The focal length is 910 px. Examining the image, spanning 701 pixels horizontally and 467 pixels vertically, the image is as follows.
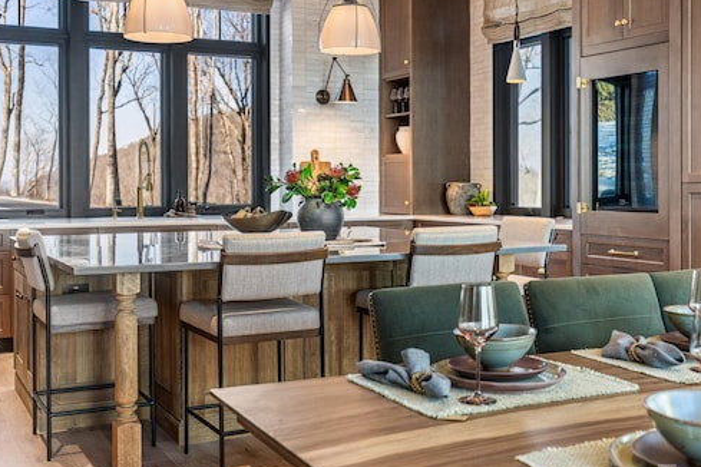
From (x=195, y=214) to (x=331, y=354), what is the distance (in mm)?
3413

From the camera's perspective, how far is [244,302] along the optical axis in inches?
148

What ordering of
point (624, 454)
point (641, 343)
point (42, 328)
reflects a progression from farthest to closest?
1. point (42, 328)
2. point (641, 343)
3. point (624, 454)

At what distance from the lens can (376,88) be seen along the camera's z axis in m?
7.92

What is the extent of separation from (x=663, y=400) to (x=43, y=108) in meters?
6.57

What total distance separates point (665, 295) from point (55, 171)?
567cm

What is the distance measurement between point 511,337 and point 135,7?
2.96 meters

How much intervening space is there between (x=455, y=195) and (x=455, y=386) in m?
5.82

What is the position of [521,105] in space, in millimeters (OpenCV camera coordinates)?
(1370, -1030, 7333)

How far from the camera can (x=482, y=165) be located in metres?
7.60

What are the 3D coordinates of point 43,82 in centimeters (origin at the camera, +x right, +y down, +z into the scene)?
(-238, -117, 707)

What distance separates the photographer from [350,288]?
14.2ft

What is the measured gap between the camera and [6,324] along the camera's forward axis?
617cm

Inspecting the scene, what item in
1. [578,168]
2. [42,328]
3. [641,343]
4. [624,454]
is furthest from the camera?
[578,168]

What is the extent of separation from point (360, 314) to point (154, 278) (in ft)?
3.23

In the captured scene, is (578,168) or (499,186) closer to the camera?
(578,168)

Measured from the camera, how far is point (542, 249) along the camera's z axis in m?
4.35

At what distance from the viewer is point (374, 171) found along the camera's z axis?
26.1ft

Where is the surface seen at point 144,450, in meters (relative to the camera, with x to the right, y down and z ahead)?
(-0.89, 0.94, 3.91)

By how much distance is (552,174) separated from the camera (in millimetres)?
7043

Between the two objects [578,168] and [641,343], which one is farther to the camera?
[578,168]

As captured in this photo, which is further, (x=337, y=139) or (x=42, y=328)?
(x=337, y=139)

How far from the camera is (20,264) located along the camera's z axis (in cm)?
466
